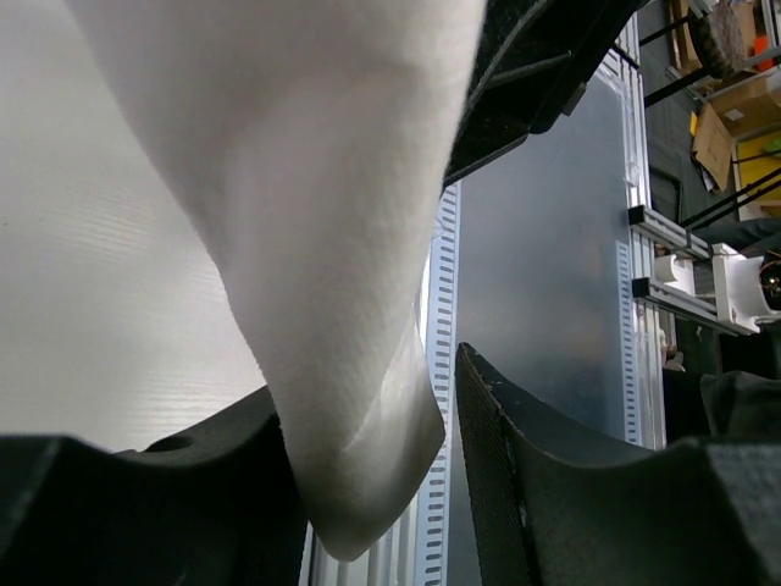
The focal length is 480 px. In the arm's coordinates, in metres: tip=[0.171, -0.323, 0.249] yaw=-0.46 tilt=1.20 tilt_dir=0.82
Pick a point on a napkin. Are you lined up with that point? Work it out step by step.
Napkin: at (331, 244)
Spot straight below the gripper: (186, 383)
Offset right in the picture: about -0.062 m, ignoring height (the point only appears right of the landing spot because of the viewpoint)
Offset up in the picture: about 0.001 m
Picture right, in the arm's axes = (cos(yaw), sin(yaw)) = (cos(-0.46), sin(-0.46)) = (0.896, -0.444)
Picture up, in the arm's axes = (-sin(yaw), cos(yaw)) = (0.444, 0.896)
Move = offset right * picture right + offset up * picture up = -0.062 * (0.896, -0.444) + 0.001 * (0.444, 0.896) = (-0.055, 0.028) m
Target = tip + move = (0.171, -0.323) + (-0.055, 0.028) = (0.116, -0.295) m
Length of the move = sqrt((-0.055)^2 + 0.028^2) = 0.062 m
Lined up (within 0.02 m)? 0.062 >= 0.02, so no
